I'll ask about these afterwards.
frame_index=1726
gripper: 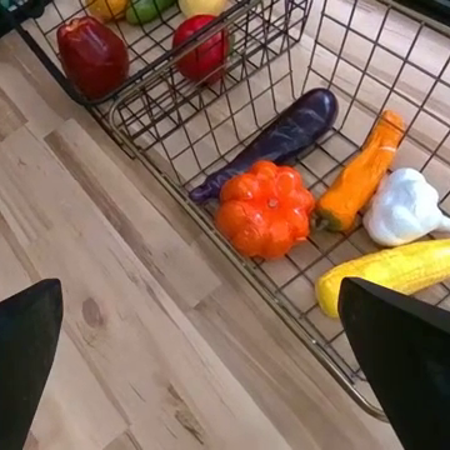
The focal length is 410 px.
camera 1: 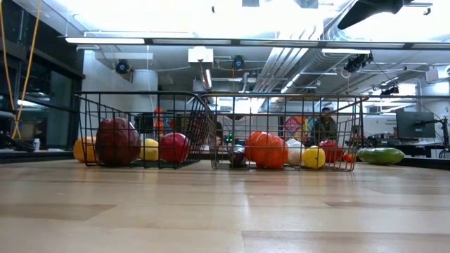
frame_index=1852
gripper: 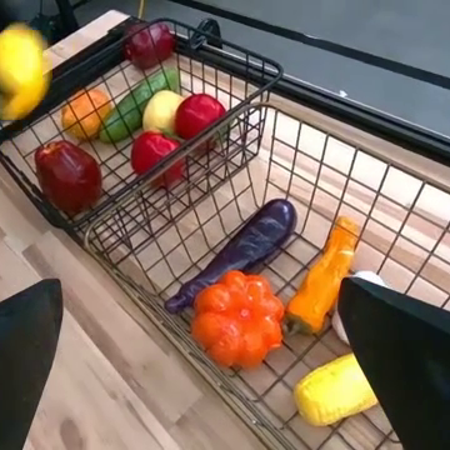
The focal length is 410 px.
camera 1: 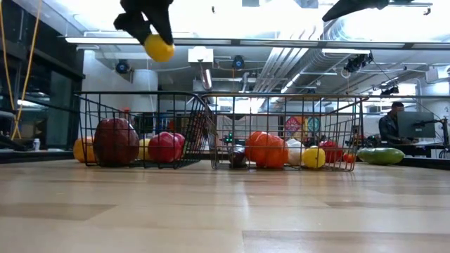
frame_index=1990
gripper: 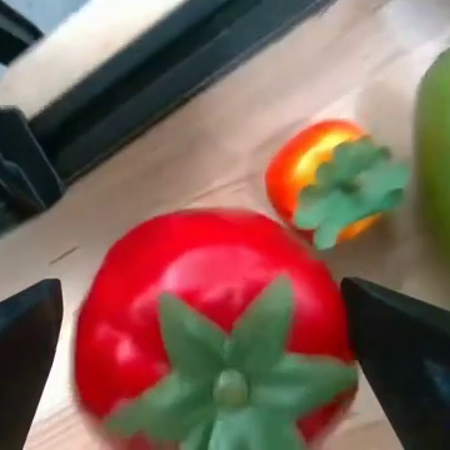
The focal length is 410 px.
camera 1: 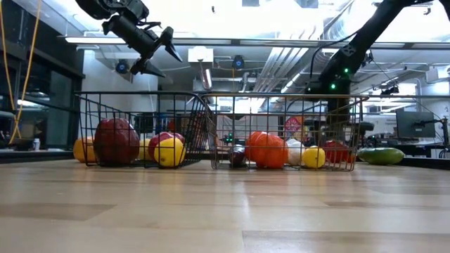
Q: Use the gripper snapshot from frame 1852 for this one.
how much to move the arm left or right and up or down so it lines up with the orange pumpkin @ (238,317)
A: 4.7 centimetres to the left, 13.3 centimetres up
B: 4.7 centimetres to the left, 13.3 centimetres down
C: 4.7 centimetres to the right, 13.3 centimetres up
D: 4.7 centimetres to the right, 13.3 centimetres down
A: D
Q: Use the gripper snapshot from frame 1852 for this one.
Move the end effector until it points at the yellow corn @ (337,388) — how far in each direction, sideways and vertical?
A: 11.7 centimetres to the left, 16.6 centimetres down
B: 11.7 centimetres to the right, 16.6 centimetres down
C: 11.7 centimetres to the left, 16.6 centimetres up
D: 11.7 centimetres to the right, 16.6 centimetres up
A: B
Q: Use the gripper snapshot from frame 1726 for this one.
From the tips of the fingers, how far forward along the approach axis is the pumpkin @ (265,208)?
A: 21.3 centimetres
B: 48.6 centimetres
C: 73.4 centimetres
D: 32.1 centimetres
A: A
